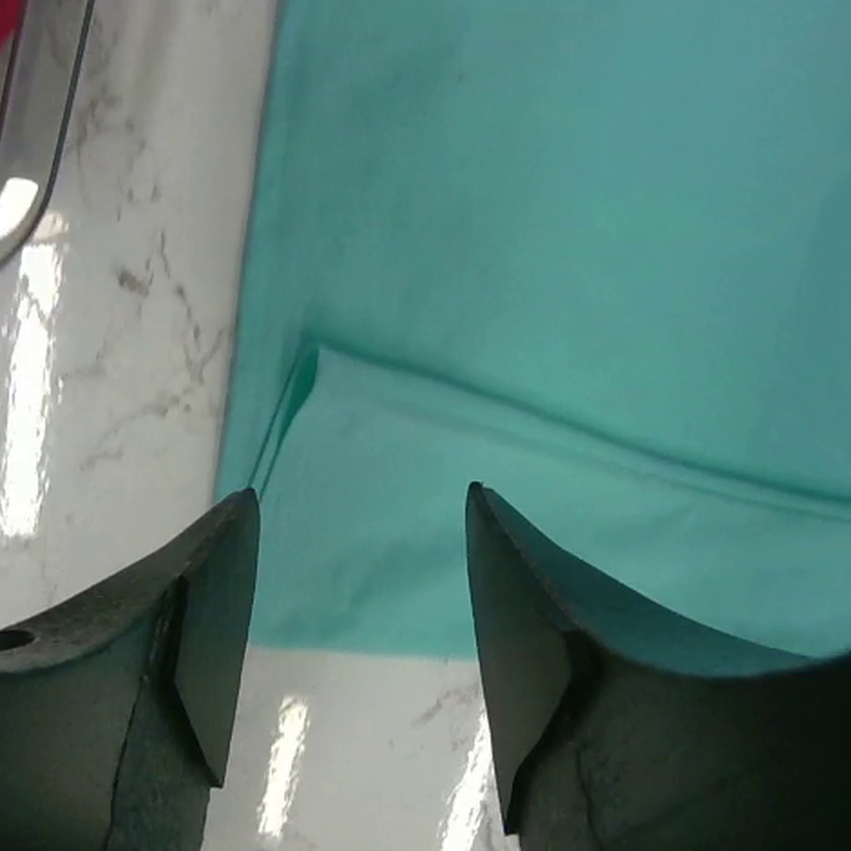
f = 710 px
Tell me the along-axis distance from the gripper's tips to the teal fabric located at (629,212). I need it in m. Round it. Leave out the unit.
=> 0.17
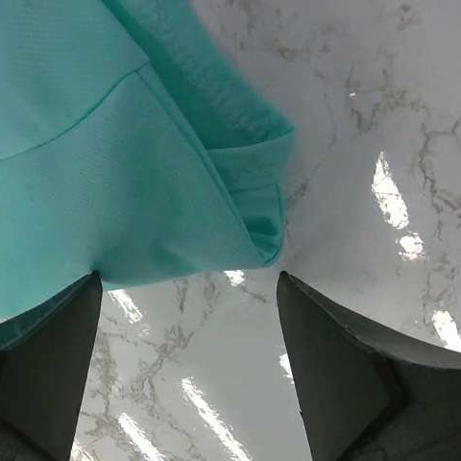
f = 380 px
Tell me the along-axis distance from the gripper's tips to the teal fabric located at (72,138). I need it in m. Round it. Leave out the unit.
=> 0.03
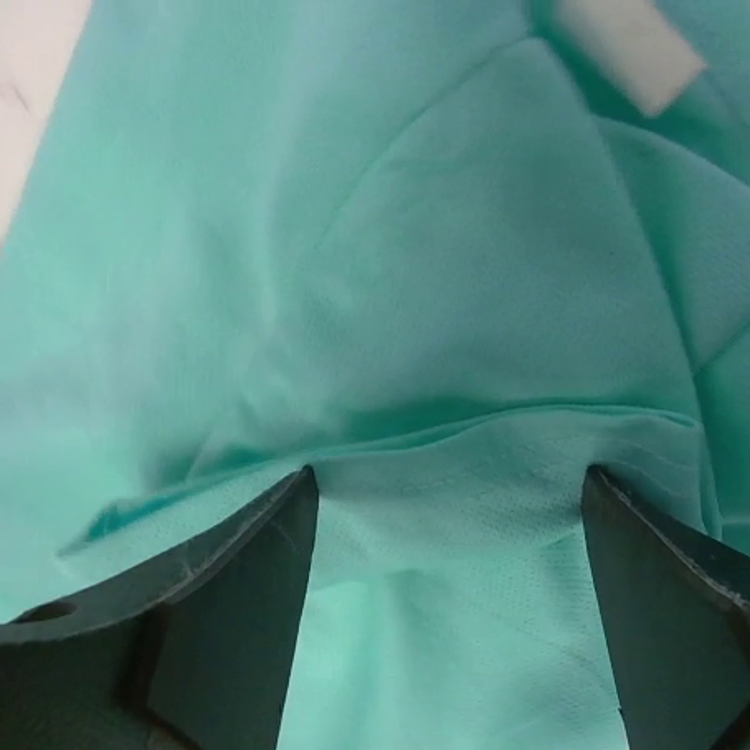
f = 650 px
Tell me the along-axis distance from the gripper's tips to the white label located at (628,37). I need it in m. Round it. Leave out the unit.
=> 0.05
